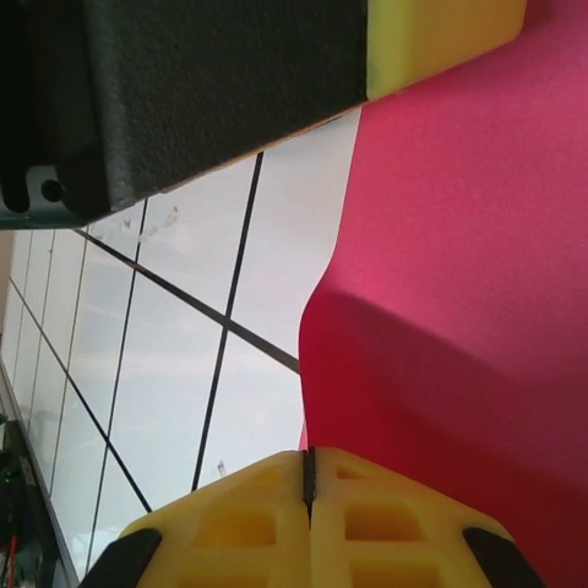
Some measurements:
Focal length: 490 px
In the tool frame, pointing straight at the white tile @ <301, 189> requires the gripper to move up.
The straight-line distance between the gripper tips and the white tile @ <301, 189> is 8.7 centimetres.
